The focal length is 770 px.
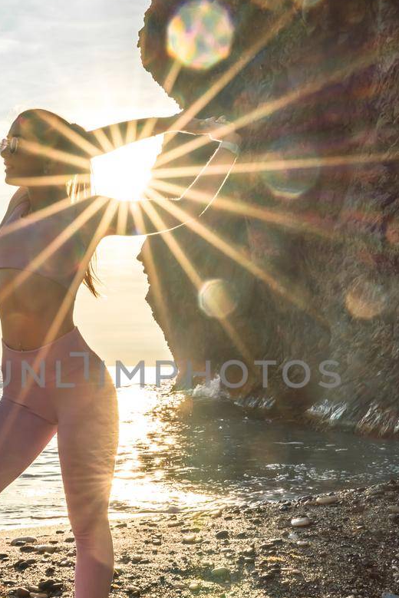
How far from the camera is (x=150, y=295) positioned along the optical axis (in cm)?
4133

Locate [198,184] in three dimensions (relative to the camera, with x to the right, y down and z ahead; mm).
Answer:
(-9, -537, 3756)

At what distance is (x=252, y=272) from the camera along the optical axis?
2875 cm

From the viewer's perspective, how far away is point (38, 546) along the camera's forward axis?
6853mm

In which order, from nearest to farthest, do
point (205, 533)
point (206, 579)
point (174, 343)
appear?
point (206, 579) → point (205, 533) → point (174, 343)

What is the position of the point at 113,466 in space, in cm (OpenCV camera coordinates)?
(-38, 74, 337)

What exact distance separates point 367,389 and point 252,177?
943 cm

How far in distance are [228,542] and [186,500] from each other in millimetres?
3519

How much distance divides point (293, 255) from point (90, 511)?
22.8m

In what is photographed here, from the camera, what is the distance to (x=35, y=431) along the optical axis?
11.1 ft

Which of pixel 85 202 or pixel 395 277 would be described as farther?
pixel 395 277

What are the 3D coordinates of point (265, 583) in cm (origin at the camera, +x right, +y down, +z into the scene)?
(45, 192, 509)

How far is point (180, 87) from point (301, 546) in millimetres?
28402

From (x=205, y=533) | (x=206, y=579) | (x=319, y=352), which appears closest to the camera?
(x=206, y=579)

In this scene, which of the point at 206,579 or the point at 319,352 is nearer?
the point at 206,579

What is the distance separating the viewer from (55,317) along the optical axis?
337 cm

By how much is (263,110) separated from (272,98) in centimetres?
44

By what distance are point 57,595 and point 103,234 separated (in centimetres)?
289

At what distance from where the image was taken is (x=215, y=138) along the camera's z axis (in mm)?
3898

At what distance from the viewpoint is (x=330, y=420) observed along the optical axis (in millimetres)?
20505

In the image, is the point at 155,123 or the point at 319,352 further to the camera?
the point at 319,352

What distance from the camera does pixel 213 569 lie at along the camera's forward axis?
5.60m

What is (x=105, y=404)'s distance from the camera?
3.44 meters
